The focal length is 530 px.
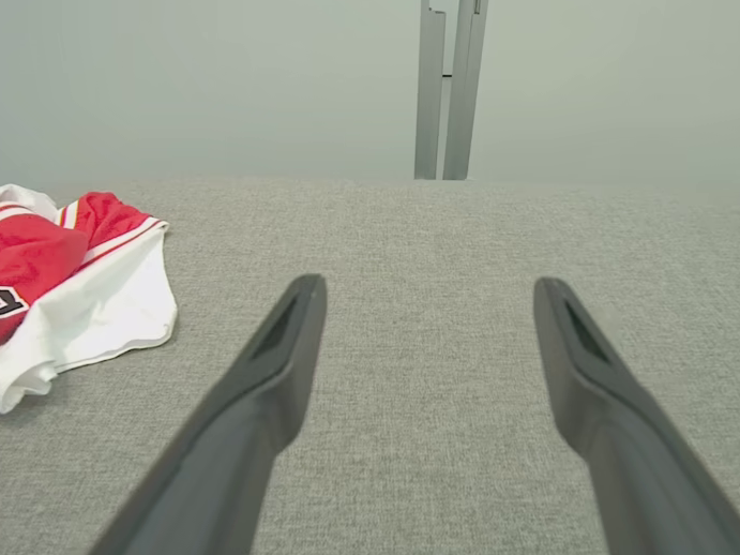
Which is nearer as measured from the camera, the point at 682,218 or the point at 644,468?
the point at 644,468

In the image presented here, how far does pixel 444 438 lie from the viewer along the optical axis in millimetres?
222

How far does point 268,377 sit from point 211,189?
387 mm

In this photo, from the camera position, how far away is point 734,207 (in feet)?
1.359

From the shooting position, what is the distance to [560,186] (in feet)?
1.477

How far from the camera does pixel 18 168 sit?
0.753 meters

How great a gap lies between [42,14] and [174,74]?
16.1cm

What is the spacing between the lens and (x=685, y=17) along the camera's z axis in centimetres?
63.5

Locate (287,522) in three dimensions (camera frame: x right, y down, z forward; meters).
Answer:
(-0.030, 0.091, 0.197)

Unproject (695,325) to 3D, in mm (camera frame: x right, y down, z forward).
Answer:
(181, 27, 276)

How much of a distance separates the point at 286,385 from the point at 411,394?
0.542 ft

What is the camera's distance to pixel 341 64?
2.214 feet

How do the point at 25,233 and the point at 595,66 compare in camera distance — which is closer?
the point at 25,233

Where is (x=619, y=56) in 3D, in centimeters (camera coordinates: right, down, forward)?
(33.3, -29.6, 66.3)

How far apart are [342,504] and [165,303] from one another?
0.504ft

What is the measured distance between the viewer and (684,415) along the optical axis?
0.227m

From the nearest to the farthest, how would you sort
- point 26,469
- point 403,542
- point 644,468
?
point 644,468 → point 403,542 → point 26,469

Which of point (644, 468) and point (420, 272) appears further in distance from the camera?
point (420, 272)

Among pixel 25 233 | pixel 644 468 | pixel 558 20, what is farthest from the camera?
pixel 558 20

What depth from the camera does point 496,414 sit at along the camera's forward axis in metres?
0.231

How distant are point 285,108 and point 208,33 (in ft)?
0.417

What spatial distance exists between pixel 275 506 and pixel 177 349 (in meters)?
0.104

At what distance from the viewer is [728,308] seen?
0.287 m
